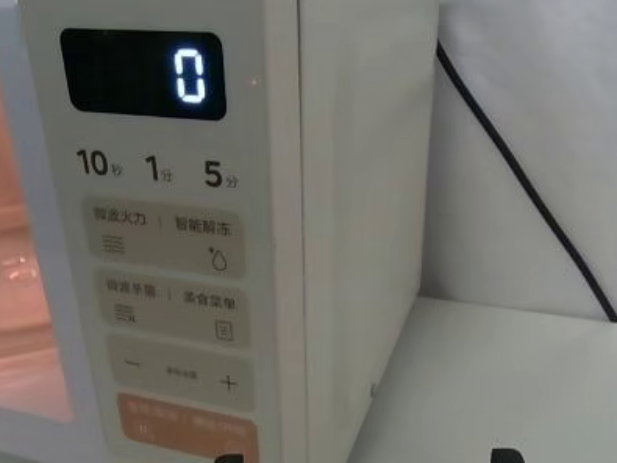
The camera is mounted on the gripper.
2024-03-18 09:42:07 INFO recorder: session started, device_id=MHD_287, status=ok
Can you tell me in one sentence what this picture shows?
It shows a close-up of the front corner of a pale microwave, with its control panel labelled in Chinese and a black cord running down behind it.

Please work out how wide the black display at x=142, y=75 is.
0.9 inches

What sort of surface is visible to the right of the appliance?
It is a plain white surface with a whitish backdrop behind it.

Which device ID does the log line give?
The device ID in the log line is MHD_287.

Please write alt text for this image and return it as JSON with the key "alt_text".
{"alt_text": "Close-up of a cream-coloured microwave's control panel with Chinese labels, beside a white surface and a black cable"}

